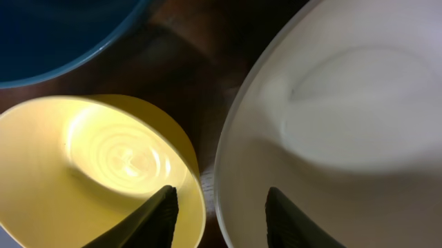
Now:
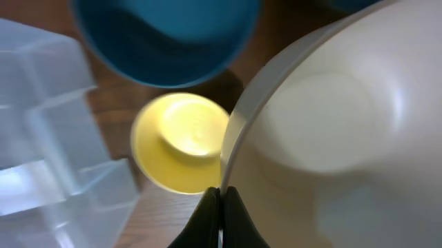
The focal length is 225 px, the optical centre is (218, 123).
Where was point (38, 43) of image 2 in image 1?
out of view
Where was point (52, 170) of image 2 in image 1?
out of view
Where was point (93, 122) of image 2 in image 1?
out of view
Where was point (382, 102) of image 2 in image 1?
out of view
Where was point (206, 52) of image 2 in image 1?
[132, 0]
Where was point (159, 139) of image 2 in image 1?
[71, 170]
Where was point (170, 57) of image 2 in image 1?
[58, 14]
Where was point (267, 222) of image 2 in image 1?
out of view
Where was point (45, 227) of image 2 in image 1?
out of view
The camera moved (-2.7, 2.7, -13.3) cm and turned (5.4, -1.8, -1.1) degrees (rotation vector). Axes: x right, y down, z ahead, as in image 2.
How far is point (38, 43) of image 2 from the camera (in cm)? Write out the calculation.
Match in image 1: out of view, so can't triangulate
Estimated depth ≈ 27.4 cm
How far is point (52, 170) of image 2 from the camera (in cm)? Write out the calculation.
Match in image 1: out of view, so can't triangulate
Estimated depth ≈ 32.6 cm
